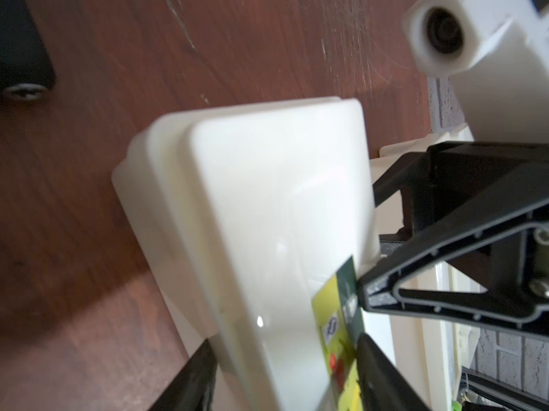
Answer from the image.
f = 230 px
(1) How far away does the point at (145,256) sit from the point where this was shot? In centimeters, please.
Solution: approx. 11.7 cm
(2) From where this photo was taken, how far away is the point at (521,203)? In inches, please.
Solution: approx. 3.1 in
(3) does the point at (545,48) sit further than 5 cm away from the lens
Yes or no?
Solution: yes
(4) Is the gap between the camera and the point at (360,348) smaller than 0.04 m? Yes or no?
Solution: no
